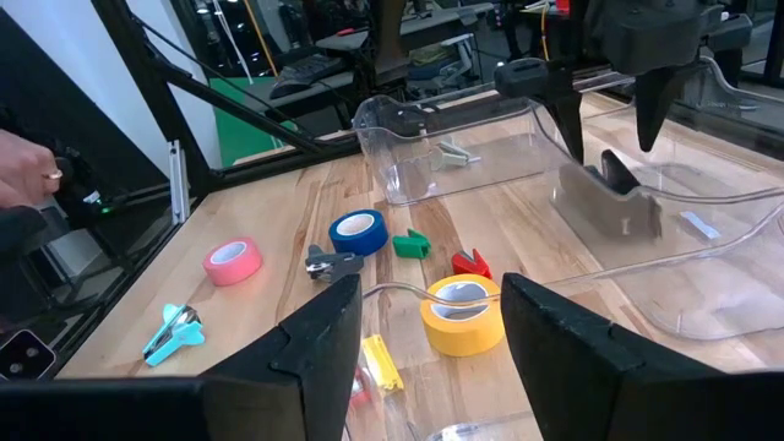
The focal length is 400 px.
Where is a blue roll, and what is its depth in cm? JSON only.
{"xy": [358, 230], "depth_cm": 43.4}
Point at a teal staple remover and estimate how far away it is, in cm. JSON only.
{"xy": [178, 332], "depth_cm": 35.6}
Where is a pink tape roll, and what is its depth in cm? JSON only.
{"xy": [233, 261], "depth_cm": 43.0}
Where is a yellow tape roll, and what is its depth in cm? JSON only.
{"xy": [463, 330], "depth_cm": 26.6}
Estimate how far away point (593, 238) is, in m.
0.348
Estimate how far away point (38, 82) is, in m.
2.265
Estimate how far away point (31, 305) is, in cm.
234.5
